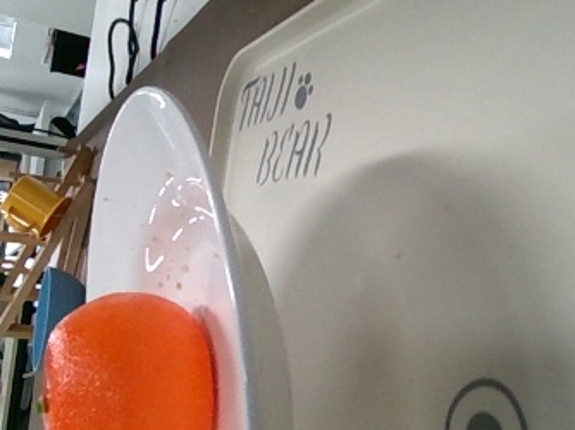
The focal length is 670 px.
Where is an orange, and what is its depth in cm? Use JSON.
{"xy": [131, 410], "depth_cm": 20.6}
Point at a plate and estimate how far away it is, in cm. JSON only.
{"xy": [160, 229], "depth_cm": 27.4}
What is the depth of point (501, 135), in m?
0.207
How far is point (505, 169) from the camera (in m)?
0.204
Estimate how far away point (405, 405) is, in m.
0.232
